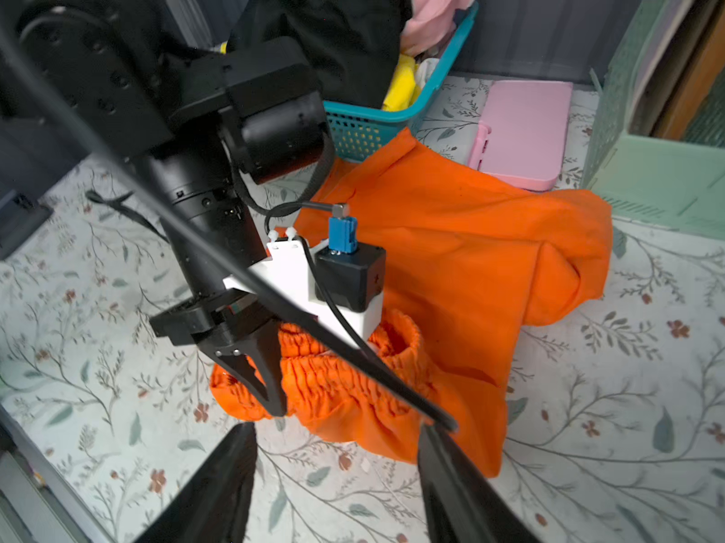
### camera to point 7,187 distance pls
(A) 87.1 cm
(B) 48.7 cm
B

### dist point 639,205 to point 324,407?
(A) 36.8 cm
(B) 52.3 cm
A

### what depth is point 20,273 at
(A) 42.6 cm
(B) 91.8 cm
A

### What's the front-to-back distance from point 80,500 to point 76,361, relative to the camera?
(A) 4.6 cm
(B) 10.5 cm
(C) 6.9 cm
C

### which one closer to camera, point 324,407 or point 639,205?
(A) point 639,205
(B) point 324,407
B

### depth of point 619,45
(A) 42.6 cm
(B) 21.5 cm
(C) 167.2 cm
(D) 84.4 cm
A

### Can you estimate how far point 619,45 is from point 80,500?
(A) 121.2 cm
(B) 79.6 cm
B

